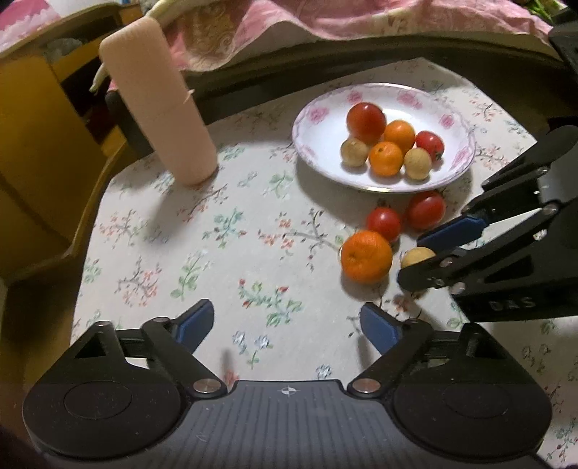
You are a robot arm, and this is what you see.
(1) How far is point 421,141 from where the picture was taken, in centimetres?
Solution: 21.8
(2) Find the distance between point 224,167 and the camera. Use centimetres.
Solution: 29.3
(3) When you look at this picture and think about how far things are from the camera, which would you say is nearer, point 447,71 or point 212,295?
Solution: point 212,295
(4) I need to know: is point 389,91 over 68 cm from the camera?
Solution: No
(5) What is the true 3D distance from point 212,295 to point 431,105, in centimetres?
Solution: 30.1
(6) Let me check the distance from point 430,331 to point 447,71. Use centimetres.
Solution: 38.6
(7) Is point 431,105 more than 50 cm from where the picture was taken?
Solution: No
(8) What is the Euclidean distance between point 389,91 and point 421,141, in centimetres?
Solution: 10.3
